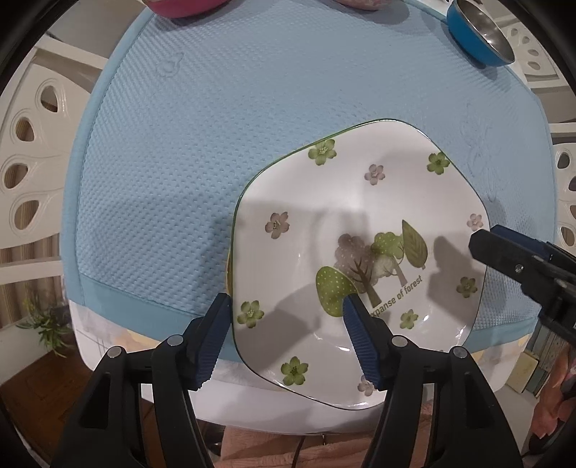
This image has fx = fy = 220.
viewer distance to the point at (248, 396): 153 millimeters
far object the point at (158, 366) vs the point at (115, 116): the point at (115, 116)
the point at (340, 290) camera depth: 128 millimeters
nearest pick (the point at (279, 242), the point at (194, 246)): the point at (279, 242)
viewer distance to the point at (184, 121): 138 millimeters
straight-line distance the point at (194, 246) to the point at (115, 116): 154 millimeters
